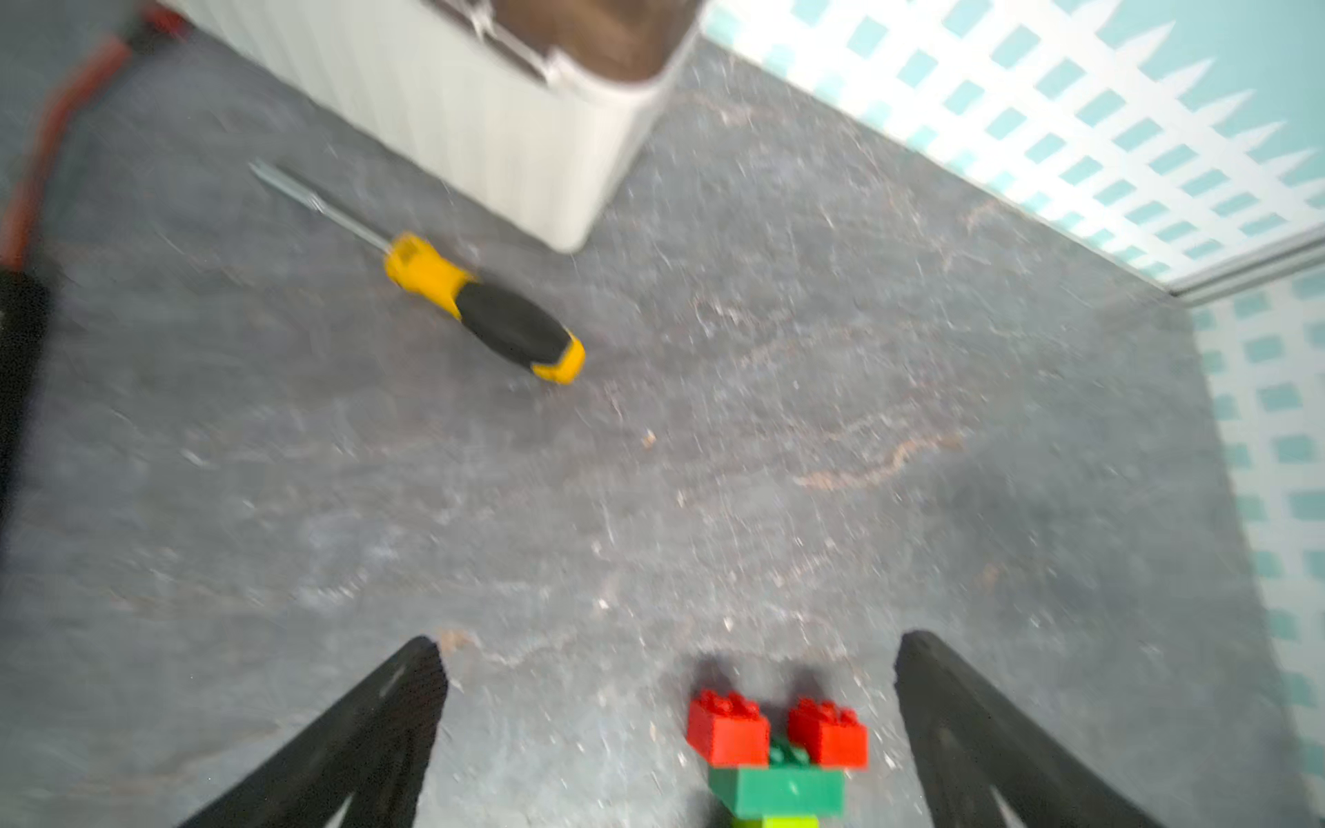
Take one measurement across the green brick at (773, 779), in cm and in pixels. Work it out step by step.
True size ≈ 7.1 cm
Edges: (708, 782), (844, 777)
Apparent size = √((844 − 708)² + (782 − 777)²) = 136 px
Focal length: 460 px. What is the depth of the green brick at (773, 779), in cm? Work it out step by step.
Distance from the camera = focal length × true size / apparent size = 460 × 7.1 / 136 = 24.0 cm
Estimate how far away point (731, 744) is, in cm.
22.6
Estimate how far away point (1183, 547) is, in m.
0.465
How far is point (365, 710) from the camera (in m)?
0.074
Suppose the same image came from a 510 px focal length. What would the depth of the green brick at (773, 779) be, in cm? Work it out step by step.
Distance from the camera = focal length × true size / apparent size = 510 × 7.1 / 136 = 26.6 cm
